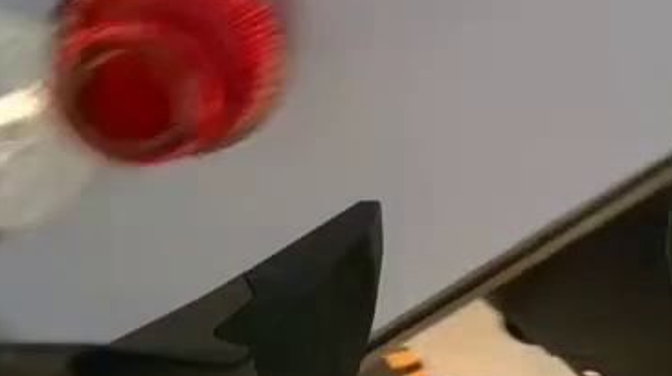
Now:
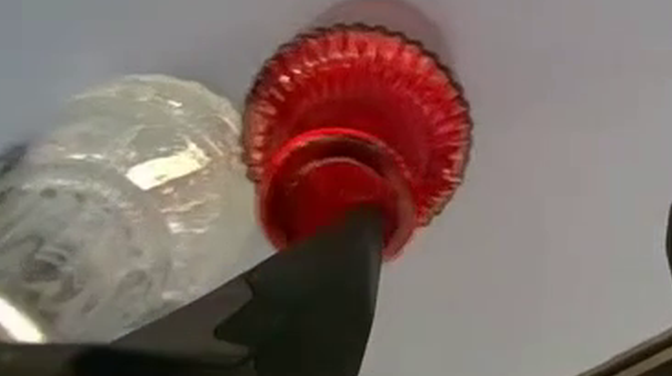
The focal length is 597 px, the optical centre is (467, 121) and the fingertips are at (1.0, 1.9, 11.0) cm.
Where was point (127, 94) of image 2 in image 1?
out of view
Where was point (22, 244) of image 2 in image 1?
out of view
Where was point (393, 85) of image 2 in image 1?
[210, 2]
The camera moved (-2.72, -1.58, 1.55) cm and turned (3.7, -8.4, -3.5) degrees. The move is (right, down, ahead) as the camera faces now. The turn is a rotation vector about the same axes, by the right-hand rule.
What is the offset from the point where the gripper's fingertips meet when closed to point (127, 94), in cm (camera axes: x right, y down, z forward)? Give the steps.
Match in image 1: out of view, so can't triangulate
Estimated depth ≈ 21.4 cm
Right of the camera = (x − centre x) × depth ÷ focal length = (127 − 467) × 21.4 ÷ 597 = -12.2 cm
Down from the camera = (y − centre y) × depth ÷ focal length = (94 − 121) × 21.4 ÷ 597 = -1.0 cm
Offset = (right, down, depth) − fingertips = (-12.2, -1.0, 21.4) − (1.0, 1.9, 11.0) = (-13.2, -2.9, 10.4) cm
Between the fingers? no
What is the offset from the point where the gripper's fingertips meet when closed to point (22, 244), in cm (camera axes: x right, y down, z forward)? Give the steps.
Match in image 1: out of view, so can't triangulate
Estimated depth ≈ 14.5 cm
Right of the camera ≈ -11.0 cm
Down from the camera ≈ 3.0 cm
Offset = (right, down, depth) − fingertips = (-11.0, 3.0, 14.5) − (1.0, 1.9, 11.0) = (-12.0, 1.1, 3.5) cm
Between the fingers? no
